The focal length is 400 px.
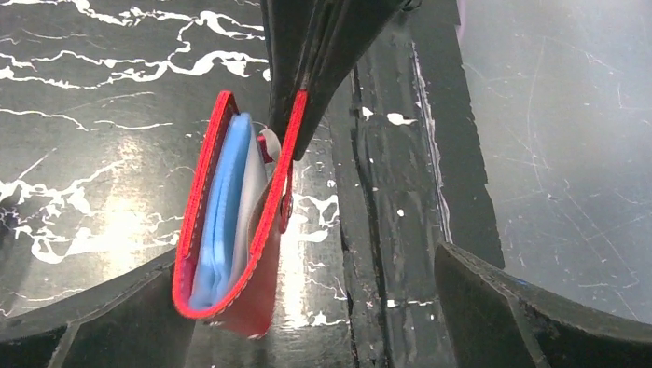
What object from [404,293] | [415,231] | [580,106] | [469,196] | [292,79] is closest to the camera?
[292,79]

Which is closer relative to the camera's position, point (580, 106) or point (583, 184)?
point (583, 184)

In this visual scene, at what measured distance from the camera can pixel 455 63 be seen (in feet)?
1.384

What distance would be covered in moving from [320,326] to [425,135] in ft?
0.660

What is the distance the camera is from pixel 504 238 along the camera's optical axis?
370mm

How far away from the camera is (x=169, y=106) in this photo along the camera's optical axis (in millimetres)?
319

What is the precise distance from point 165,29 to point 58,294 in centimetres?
22.1

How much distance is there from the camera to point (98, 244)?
273 mm

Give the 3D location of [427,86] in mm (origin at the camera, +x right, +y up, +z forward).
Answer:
(100, 95, 400)

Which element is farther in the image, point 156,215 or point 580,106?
point 580,106

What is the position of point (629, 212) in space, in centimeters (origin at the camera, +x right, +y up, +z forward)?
(32.7, -3.1, 42.9)

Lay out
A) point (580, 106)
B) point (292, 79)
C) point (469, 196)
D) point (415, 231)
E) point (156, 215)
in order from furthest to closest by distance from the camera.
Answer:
point (580, 106) > point (469, 196) > point (415, 231) > point (156, 215) > point (292, 79)

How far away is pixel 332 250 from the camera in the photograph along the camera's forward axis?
320mm

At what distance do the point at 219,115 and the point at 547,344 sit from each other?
107 millimetres

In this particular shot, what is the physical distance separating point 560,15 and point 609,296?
0.337 metres

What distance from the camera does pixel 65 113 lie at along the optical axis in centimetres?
29.5

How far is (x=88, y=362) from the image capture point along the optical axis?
0.075 metres

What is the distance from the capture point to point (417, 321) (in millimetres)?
323

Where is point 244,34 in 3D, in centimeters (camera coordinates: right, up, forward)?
(-7.1, 13.1, 36.0)

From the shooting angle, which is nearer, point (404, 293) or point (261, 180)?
point (261, 180)

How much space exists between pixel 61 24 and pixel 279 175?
0.974ft

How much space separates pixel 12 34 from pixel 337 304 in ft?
1.038

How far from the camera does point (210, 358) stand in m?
0.270
